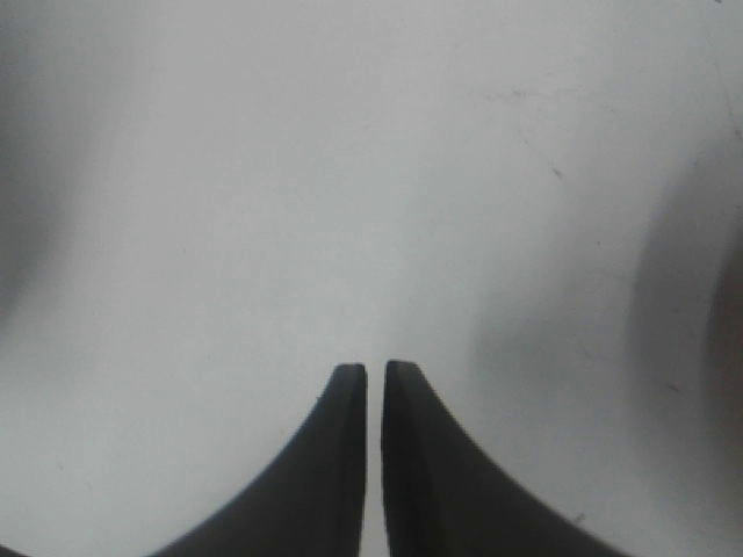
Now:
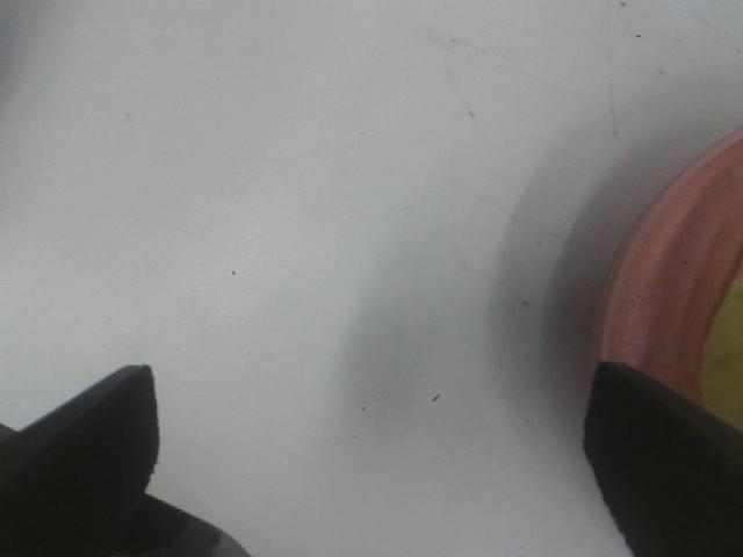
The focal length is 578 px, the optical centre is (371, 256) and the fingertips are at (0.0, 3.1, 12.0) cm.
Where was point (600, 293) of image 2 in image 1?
out of view
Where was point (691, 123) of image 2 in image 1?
out of view
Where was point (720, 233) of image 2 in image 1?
out of view
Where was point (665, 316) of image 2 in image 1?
out of view
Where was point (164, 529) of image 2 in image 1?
out of view
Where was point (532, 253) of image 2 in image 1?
[670, 324]
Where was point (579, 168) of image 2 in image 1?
[710, 210]
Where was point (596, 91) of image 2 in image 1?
[710, 112]
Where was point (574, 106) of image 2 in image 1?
[685, 136]
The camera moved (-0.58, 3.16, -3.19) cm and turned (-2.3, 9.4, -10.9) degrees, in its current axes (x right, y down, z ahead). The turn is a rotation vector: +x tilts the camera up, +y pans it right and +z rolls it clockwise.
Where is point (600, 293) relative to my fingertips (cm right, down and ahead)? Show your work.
Match in image 1: out of view, so can't triangulate
Estimated depth ~ 24.2 cm
Right of the camera = (x - centre x) * depth / focal length = (600 - 371) * 24.2 / 578 = 9.6 cm
Down from the camera = (y - centre y) * depth / focal length = (293 - 256) * 24.2 / 578 = 1.5 cm
Offset = (right, down, depth) - fingertips = (9.6, 1.5, 24.2) - (0.0, 3.1, 12.0) = (9.6, -1.6, 12.2) cm
Between the fingers? no
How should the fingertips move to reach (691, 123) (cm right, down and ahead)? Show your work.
Match in image 1: out of view, so can't triangulate
Estimated depth ~ 24.2 cm
Right of the camera ~ 13.2 cm
Down from the camera ~ -5.5 cm
Offset = (right, down, depth) - fingertips = (13.2, -5.5, 24.2) - (0.0, 3.1, 12.0) = (13.2, -8.6, 12.2) cm
Between the fingers? no
